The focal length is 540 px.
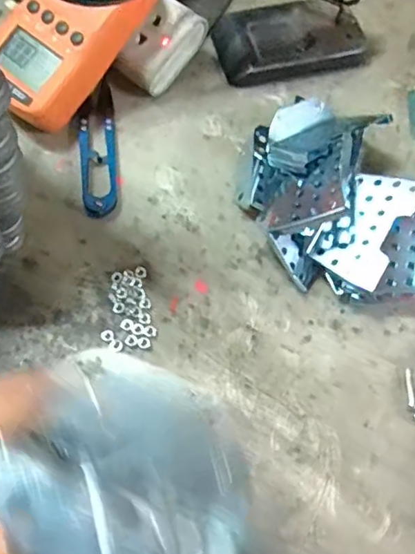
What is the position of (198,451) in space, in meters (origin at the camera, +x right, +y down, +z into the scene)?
(-0.005, 0.095, 0.293)

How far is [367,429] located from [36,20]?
32.8 cm

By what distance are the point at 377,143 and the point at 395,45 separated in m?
0.098

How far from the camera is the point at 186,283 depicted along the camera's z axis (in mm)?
333

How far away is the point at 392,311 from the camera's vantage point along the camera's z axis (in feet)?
1.099

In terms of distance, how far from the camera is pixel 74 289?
325 mm

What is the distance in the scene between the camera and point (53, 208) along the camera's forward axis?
0.347 metres

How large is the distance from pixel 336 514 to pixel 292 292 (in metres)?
0.126

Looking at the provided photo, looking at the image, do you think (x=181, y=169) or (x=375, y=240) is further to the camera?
(x=181, y=169)

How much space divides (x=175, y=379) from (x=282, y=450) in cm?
7.0

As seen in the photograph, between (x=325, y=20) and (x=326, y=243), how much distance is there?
0.637 feet

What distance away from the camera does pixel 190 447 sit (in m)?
0.292

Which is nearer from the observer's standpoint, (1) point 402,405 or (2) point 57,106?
(1) point 402,405

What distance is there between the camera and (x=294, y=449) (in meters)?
0.297

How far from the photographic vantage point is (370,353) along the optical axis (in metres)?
0.321

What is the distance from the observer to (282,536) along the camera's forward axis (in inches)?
10.91

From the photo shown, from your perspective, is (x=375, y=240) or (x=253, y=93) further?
(x=253, y=93)

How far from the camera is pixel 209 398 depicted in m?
0.305

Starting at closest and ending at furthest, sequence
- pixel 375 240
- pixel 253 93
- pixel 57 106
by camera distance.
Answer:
pixel 375 240 < pixel 57 106 < pixel 253 93

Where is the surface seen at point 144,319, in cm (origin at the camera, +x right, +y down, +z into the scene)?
(-3.8, 2.5, 32.0)

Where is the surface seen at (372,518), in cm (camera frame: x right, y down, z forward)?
(8.6, 12.6, 28.5)

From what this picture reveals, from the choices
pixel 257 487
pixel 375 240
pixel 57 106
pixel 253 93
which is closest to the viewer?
pixel 257 487
